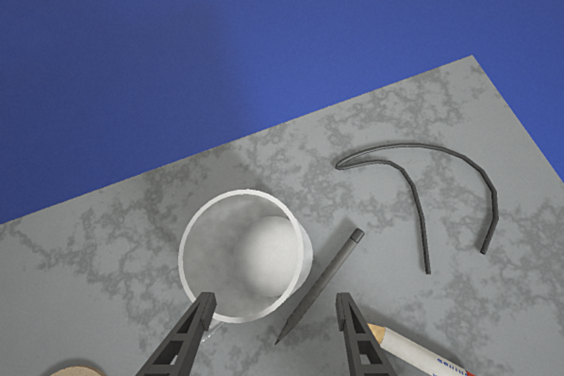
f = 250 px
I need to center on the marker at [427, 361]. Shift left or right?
right

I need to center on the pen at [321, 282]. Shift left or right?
right

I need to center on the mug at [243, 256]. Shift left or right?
left

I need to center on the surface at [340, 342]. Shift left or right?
right

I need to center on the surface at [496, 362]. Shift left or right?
right

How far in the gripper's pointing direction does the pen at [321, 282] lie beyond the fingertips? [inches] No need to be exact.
3

